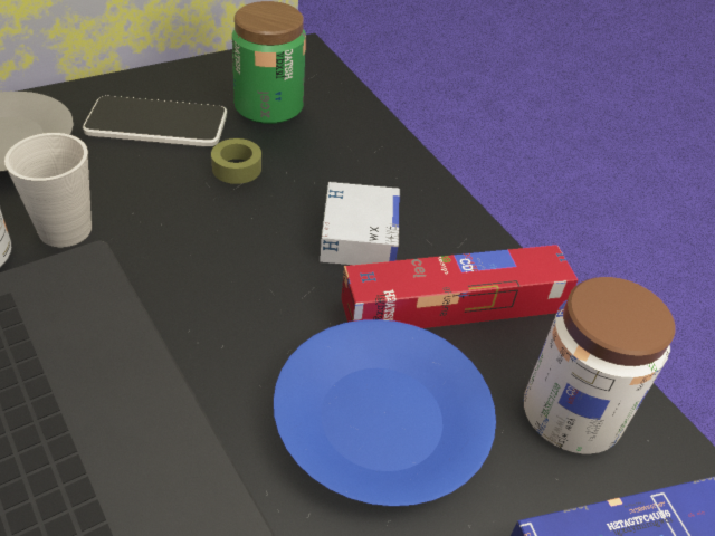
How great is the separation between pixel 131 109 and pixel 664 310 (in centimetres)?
57.2

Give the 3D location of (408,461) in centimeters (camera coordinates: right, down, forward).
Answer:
(3.5, 13.6, 53.1)

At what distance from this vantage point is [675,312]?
1.581 metres

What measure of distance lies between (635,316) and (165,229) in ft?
1.337

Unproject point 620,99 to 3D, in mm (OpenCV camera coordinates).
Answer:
(736, -472, 2160)

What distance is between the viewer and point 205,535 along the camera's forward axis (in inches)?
18.54

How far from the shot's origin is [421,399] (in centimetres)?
57.0

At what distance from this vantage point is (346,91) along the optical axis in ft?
2.878

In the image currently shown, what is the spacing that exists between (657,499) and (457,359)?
165 millimetres

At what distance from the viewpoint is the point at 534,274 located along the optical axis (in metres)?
0.624

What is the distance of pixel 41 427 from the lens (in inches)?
20.22

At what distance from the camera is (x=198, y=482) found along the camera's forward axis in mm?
496

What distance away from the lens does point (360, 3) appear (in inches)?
97.30

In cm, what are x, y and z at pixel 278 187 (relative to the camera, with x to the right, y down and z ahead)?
(-7.8, -8.0, 74.2)

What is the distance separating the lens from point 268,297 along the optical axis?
2.087ft

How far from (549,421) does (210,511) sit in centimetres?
24.2
